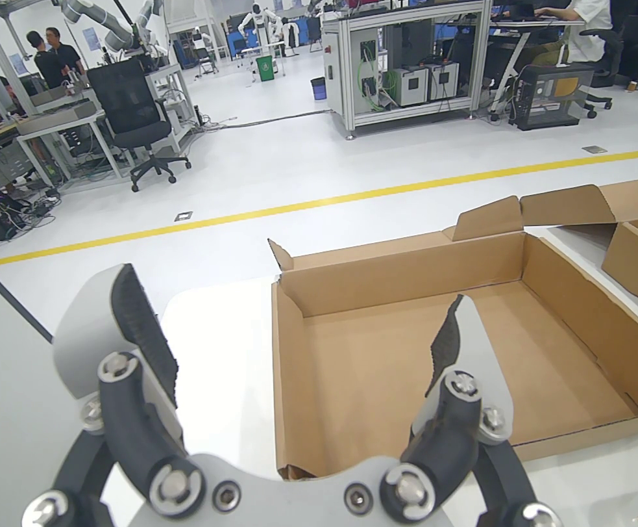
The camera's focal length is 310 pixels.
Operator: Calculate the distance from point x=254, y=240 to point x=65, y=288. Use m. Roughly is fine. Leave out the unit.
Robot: 1.2
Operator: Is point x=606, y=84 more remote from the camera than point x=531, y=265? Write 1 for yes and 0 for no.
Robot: 1
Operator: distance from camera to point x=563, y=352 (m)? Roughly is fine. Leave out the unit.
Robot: 0.3
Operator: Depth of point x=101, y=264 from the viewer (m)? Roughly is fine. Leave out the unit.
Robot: 1.9
